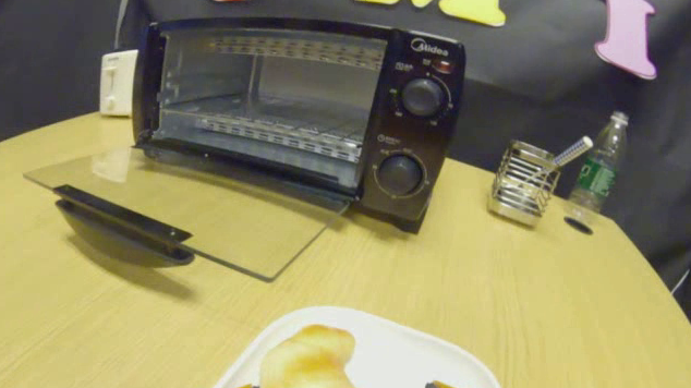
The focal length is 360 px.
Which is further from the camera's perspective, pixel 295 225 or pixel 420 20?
pixel 420 20

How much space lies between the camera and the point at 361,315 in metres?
0.191

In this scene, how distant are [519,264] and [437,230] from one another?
3.62 inches

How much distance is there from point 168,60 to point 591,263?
0.566 meters

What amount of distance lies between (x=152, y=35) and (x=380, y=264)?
0.361 meters

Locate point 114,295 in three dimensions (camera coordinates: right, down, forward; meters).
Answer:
(-0.142, 0.063, 0.170)

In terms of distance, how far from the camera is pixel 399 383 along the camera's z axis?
0.148m

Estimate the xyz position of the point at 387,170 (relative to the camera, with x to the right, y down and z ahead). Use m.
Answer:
(0.035, -0.023, 0.288)

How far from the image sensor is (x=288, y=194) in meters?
0.321

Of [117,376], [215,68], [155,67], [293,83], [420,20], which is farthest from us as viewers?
[420,20]

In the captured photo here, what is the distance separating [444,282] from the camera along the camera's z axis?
25.0 cm

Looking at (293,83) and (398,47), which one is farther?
(293,83)

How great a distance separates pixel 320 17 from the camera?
2.470ft

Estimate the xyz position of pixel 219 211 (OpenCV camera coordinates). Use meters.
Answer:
(-0.106, 0.014, 0.281)

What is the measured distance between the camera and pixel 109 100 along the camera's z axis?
1.679 ft

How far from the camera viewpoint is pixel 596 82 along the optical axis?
59.5 centimetres

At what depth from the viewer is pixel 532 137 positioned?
0.690 metres

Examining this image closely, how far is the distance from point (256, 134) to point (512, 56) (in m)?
0.607

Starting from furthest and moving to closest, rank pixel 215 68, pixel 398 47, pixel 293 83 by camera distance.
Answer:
pixel 293 83 > pixel 215 68 > pixel 398 47

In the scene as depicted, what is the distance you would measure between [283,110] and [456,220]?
0.305 meters

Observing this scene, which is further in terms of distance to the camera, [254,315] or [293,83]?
[293,83]

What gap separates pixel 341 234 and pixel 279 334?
0.443ft

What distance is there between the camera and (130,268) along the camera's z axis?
0.196 m
